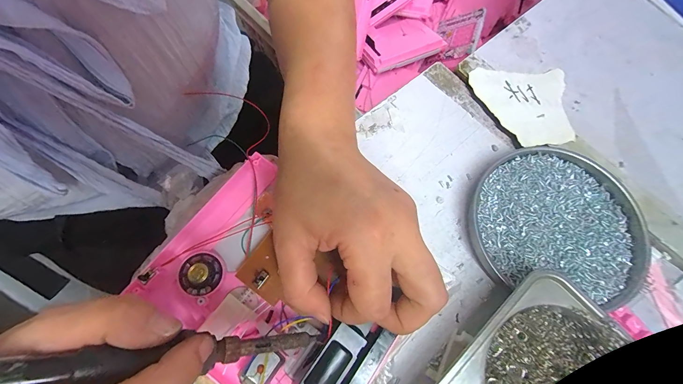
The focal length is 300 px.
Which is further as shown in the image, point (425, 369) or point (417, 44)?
point (417, 44)

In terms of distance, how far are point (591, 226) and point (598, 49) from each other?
0.690 feet

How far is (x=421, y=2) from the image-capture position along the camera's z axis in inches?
28.10

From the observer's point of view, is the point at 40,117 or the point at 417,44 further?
the point at 417,44

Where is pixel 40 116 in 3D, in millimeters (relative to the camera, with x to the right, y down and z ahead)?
(-177, -45, 177)

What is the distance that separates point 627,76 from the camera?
0.32m

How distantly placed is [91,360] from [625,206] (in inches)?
14.78

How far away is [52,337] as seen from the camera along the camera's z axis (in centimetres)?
12.7

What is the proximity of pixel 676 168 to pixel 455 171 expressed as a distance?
0.20 meters

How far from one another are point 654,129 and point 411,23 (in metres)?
0.48

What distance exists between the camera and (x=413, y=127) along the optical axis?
0.979 feet

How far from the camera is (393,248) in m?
0.15

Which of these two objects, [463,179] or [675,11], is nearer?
[463,179]

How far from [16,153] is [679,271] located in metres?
0.47

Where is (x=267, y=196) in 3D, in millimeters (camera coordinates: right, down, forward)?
(-59, 4, 238)

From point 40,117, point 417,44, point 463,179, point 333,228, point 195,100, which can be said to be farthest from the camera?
point 417,44

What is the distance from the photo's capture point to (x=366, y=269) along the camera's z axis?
14.8 cm

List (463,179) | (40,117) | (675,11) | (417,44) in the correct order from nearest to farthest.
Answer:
(40,117) < (463,179) < (675,11) < (417,44)

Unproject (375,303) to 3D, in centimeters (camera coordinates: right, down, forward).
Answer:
(1.7, 5.6, 15.2)

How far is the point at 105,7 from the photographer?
0.17m

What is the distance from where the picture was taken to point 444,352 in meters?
0.23

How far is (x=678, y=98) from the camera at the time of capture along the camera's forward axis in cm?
31.1

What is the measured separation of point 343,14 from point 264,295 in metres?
0.23
